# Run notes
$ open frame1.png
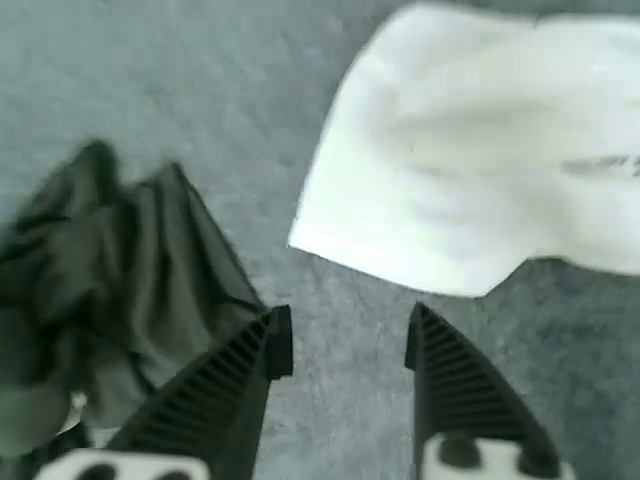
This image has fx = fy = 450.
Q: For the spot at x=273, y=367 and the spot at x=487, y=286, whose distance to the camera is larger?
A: spot at x=487, y=286
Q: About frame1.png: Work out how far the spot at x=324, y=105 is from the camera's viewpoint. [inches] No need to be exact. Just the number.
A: 8
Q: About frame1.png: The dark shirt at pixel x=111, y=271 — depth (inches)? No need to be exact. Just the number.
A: 8
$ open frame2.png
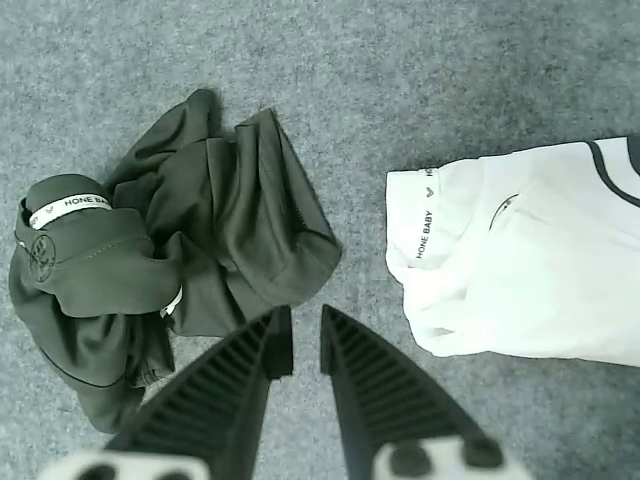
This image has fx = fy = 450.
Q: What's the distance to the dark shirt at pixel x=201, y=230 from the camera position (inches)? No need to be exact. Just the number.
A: 9
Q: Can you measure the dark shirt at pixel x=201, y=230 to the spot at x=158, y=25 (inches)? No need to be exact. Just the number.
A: 5
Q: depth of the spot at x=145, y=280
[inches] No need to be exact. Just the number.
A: 8
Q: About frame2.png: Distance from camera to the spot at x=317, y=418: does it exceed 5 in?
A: yes
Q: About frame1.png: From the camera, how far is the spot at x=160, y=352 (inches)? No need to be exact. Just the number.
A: 8
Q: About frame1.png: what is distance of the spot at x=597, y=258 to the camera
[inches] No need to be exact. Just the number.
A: 8
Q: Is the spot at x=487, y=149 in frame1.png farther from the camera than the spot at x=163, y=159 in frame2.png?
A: no
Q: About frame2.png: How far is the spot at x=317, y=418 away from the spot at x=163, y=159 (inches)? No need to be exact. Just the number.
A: 6
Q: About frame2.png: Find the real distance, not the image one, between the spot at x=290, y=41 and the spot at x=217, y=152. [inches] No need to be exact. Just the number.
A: 3
